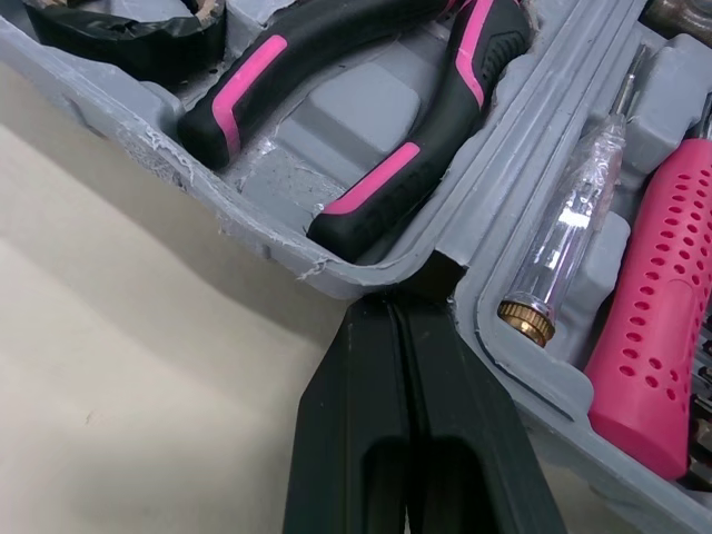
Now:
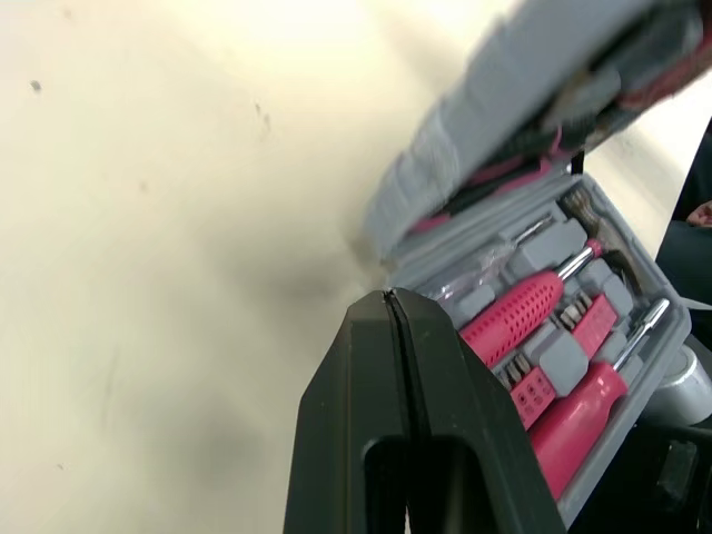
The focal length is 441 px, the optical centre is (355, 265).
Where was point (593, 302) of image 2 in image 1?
out of view
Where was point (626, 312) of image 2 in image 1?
out of view
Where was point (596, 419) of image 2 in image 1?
out of view
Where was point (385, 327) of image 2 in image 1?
on the gripper
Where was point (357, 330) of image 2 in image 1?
on the gripper
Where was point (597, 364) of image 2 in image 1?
out of view
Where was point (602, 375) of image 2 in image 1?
out of view
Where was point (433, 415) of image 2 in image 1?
on the gripper
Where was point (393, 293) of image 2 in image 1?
on the gripper
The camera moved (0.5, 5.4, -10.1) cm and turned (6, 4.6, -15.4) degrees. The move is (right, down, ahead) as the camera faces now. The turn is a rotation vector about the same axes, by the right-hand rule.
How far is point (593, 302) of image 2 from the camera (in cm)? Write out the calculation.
In image 1: out of view, so can't triangulate
Depth by eye: about 19.7 cm
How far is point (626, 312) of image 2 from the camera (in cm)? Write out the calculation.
In image 1: out of view, so can't triangulate
Depth by eye: about 20.2 cm
